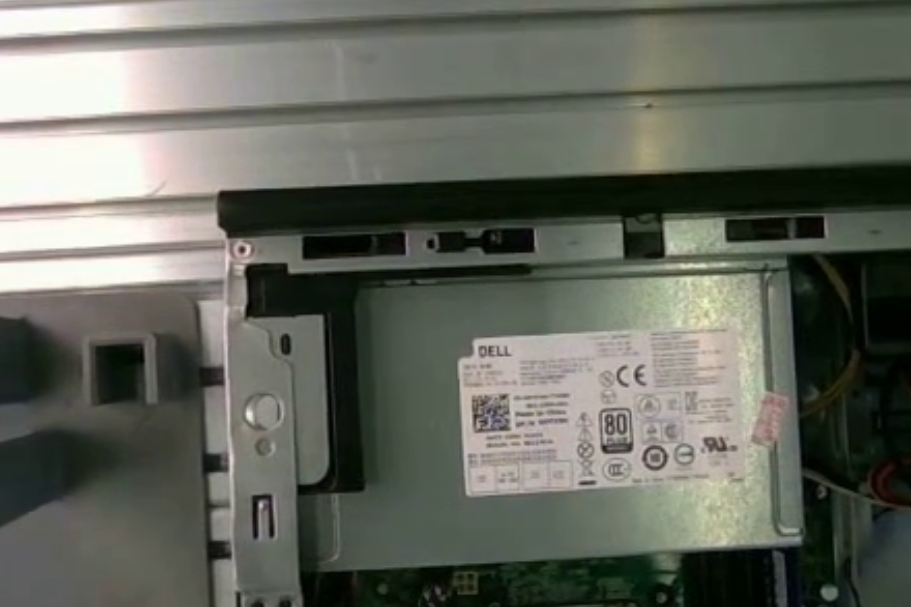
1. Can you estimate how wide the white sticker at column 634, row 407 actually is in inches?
1.6 in
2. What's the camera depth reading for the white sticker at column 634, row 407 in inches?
8.8 in
